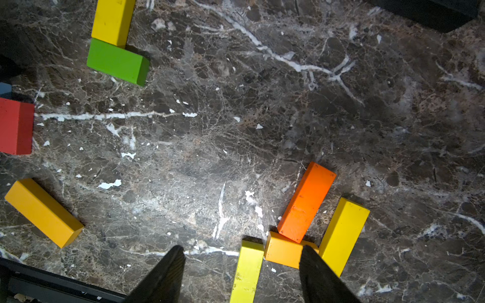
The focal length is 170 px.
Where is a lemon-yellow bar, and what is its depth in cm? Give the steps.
Pixel: (251, 251)
Edges: (236, 271), (258, 275)
Size in pixels = √((258 - 236)² + (275 - 271)²) = 22 px
Physical size ≈ 2.9 cm
Distance = focal length × physical size / size in pixels = 170 × 2.9 / 22 = 22.4 cm
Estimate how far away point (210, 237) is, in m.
0.222
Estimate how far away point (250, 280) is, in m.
0.210
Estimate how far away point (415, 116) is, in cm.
20.1
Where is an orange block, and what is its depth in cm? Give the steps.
Pixel: (317, 180)
Edges: (287, 237), (324, 167)
Size in pixels = √((324 - 287)² + (237 - 167)²) = 79 px
Physical size ≈ 8.9 cm
Distance = focal length × physical size / size in pixels = 170 × 8.9 / 79 = 19.2 cm
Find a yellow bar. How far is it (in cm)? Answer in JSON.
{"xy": [49, 210], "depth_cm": 21.0}
